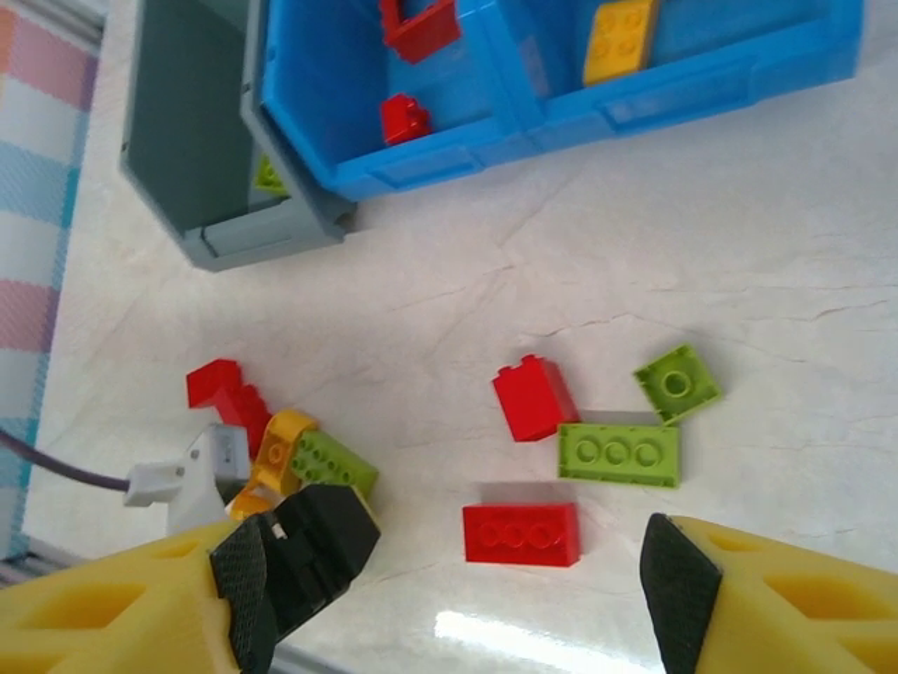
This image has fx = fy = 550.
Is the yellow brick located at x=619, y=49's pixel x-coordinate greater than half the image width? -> yes
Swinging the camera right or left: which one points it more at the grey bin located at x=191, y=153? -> left
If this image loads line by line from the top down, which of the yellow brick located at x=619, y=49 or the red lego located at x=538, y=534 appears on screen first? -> the yellow brick
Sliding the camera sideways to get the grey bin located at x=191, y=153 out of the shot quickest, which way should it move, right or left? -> right
